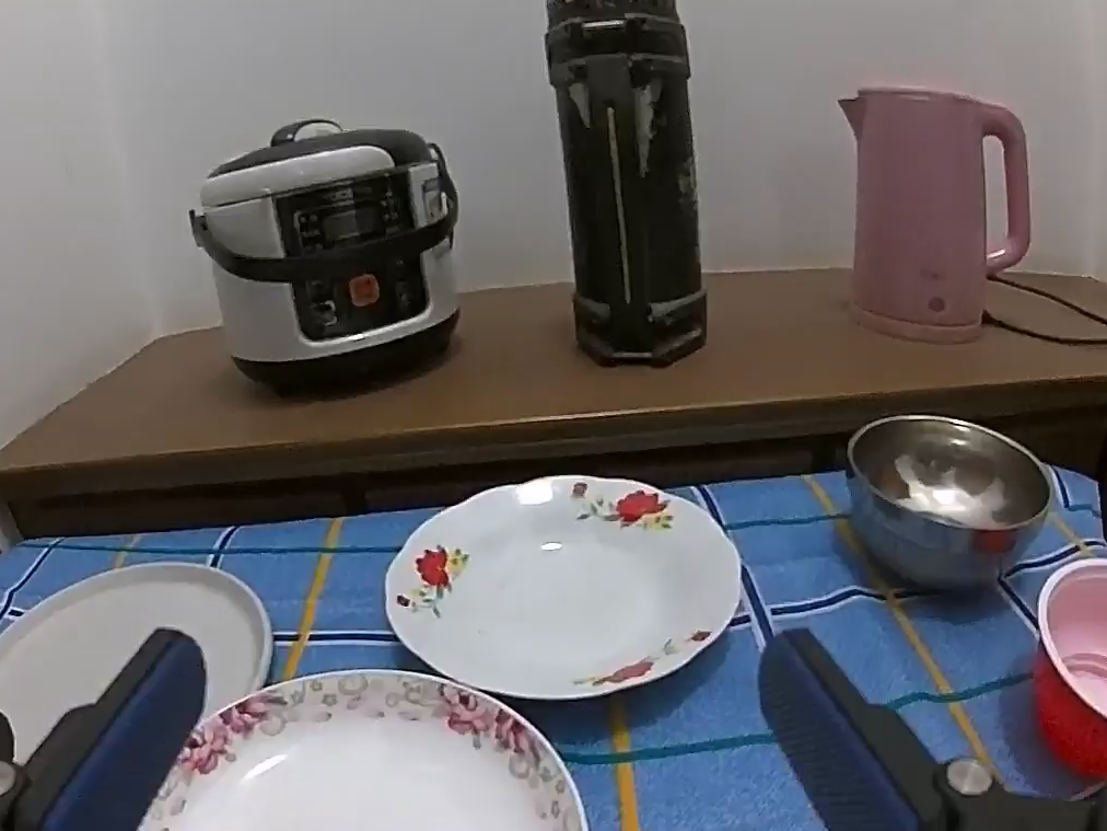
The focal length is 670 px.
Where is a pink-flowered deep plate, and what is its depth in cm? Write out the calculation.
Pixel: (555, 587)
Endpoints: (385, 587), (740, 587)
Size in the image = 740 - 385 = 355 px
Real size ~ 17.4 cm
Depth = focal length * real size / size in the image = 670 * 17.4 / 355 = 32.8 cm
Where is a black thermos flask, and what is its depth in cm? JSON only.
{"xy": [616, 38], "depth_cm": 40.4}
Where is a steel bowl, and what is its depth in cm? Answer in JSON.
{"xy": [956, 469], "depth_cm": 33.0}
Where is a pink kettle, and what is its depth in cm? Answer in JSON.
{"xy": [920, 266], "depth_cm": 48.5}
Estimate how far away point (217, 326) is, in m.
0.841
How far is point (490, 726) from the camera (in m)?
0.249
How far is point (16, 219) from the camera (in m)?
0.549
